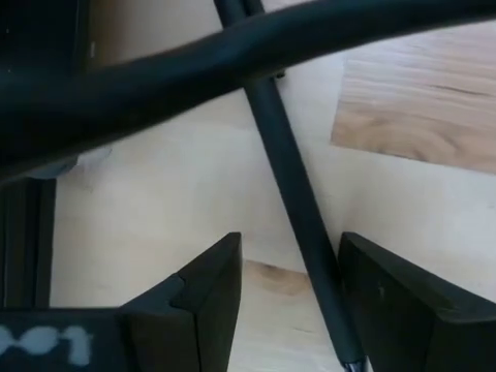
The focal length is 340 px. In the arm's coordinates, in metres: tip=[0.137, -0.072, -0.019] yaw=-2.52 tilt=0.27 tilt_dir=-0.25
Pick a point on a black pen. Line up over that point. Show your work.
Black pen: pixel (292, 207)
Where the gripper would land: (295, 247)
Gap right in the image ≈ -0.001 m
Gap up in the image ≈ 0.014 m
Image right, in the arm's axes = (cos(yaw), sin(yaw)) = (cos(-2.52), sin(-2.52)) = (-0.813, -0.582)
Image up, in the arm's axes = (-sin(yaw), cos(yaw)) = (0.582, -0.813)
Move = gap right × image right + gap up × image up = -0.001 × (-0.813, -0.582) + 0.014 × (0.582, -0.813) = (0.009, -0.011) m
New position = tip + move = (0.137, -0.072) + (0.009, -0.011) = (0.146, -0.083) m
Length of the move = √(0.009² + (-0.011)²) = 0.014 m
Lined up before the move (within 0.02 m)? 0.014 < 0.02, so yes
